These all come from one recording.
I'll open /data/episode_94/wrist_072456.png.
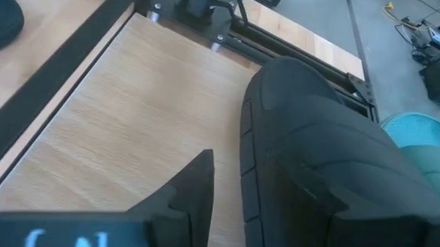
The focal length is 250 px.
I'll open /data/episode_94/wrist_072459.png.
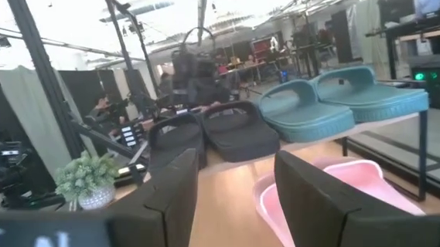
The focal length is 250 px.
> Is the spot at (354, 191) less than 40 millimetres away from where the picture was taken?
nope
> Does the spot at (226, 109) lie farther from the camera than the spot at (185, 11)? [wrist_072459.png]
nope
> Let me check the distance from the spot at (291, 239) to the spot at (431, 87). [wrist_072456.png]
3512 millimetres
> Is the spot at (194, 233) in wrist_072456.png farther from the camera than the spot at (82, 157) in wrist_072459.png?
nope
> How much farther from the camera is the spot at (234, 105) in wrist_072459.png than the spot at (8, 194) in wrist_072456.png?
224 millimetres
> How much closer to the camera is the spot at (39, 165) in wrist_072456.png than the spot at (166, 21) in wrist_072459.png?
3482 millimetres
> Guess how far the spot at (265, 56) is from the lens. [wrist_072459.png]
4333 millimetres
